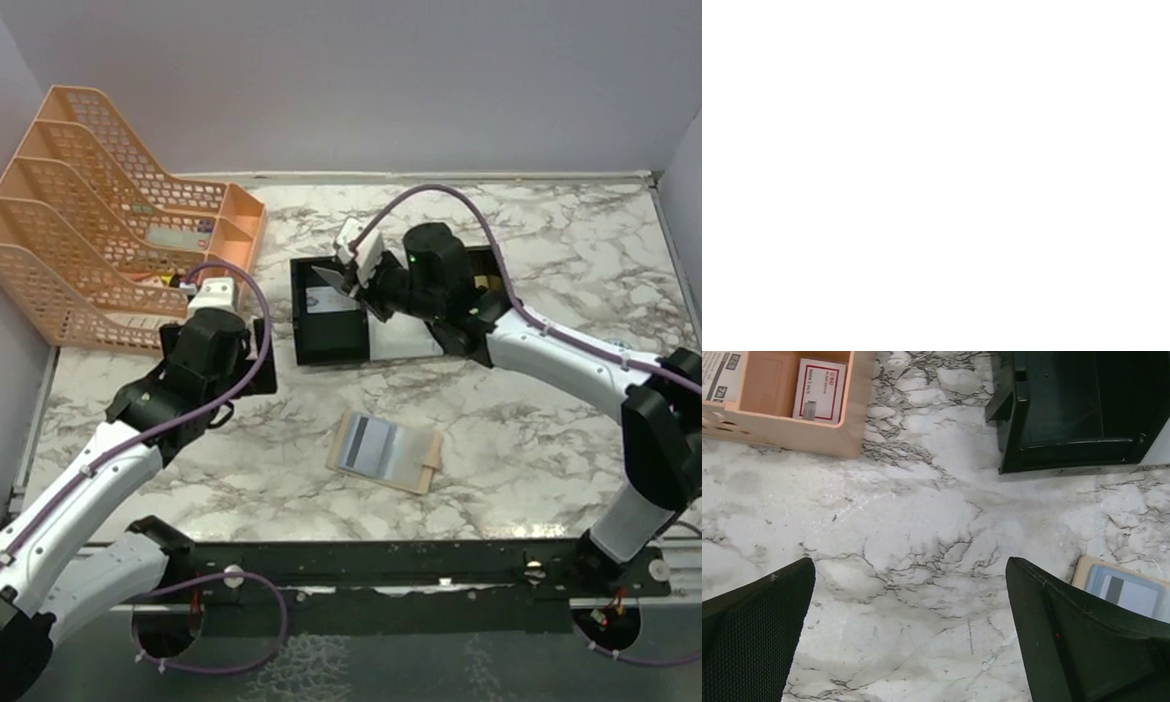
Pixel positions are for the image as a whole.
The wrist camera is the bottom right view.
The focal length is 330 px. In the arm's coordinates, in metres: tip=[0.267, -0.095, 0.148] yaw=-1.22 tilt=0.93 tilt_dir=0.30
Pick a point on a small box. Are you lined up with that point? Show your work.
Small box: at (817, 390)
Where the gripper would land, going straight down: (905, 553)
Gap right in the image ≈ -0.072 m
Gap up in the image ≈ 0.133 m
Image right, in the arm's axes = (cos(yaw), sin(yaw)) = (cos(-1.22), sin(-1.22)) = (0.344, -0.939)
Image up, in the arm's axes = (-sin(yaw), cos(yaw)) = (0.939, 0.344)
Move = gap right · image right + gap up · image up = -0.072 · (0.344, -0.939) + 0.133 · (0.939, 0.344) = (0.100, 0.113) m
Goal = tip + move = (0.267, -0.095) + (0.100, 0.113) = (0.367, 0.018) m
Length of the move = √(0.100² + 0.113²) = 0.151 m
Lined up (within 0.02 m)? 0.151 ≥ 0.02, so no
